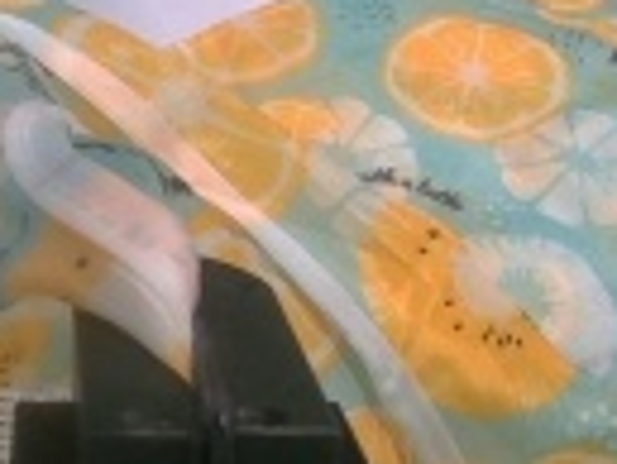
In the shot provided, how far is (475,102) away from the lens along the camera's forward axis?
31.8 centimetres

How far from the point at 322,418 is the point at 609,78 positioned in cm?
26.4

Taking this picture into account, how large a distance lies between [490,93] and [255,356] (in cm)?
24.2

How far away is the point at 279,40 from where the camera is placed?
32.7 cm

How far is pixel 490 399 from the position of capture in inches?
9.90

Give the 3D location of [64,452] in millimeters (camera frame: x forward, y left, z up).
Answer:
(85, 20, -18)

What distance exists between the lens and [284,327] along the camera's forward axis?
9.8 centimetres

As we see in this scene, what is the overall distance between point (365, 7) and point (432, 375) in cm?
13.6

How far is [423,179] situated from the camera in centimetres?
29.9

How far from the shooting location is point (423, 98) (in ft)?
1.04

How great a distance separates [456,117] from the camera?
1.031 ft

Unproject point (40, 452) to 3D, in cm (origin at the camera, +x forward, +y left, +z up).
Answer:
(8.5, 2.2, -1.9)

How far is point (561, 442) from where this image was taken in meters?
0.25

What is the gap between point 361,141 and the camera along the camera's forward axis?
30.6 cm

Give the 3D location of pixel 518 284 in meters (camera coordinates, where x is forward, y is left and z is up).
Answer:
(0.278, -0.050, -0.014)
